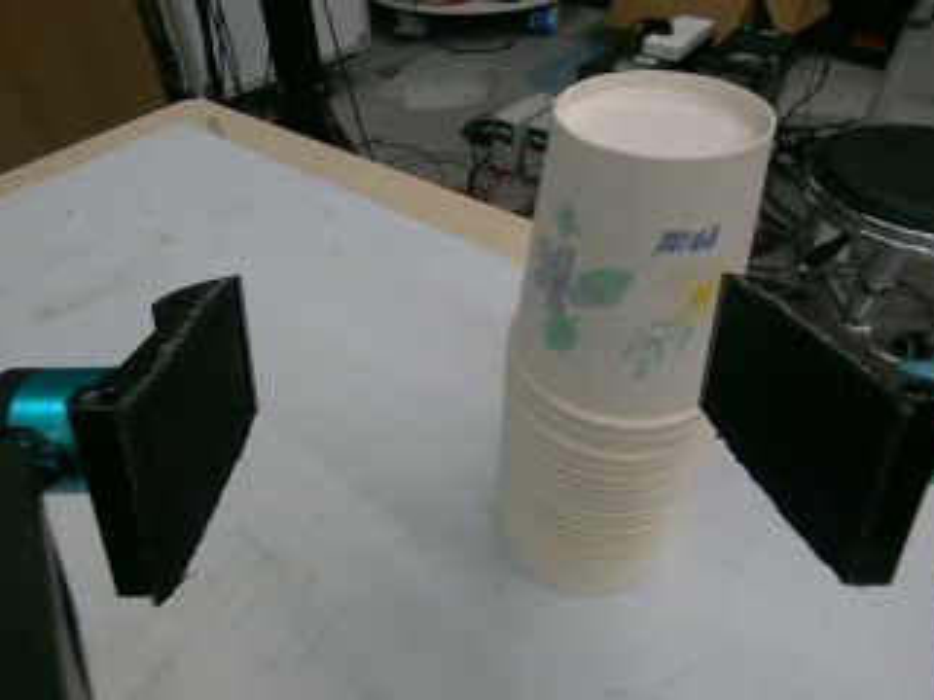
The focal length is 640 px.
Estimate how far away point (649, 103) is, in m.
0.171
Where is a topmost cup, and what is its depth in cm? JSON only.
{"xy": [664, 135], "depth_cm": 15.6}
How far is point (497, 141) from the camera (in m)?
1.774
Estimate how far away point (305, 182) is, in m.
0.521
